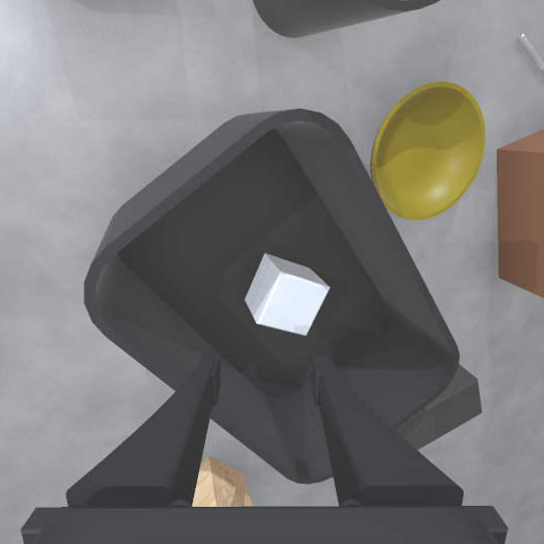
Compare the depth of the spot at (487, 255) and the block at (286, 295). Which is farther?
The spot at (487, 255)
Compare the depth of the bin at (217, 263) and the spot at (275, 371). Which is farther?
The spot at (275, 371)
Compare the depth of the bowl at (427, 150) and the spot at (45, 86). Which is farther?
The bowl at (427, 150)
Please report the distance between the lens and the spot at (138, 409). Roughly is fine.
Approx. 28 cm
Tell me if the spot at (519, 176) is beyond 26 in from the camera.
Nope
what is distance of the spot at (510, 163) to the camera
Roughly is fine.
Approx. 29 cm
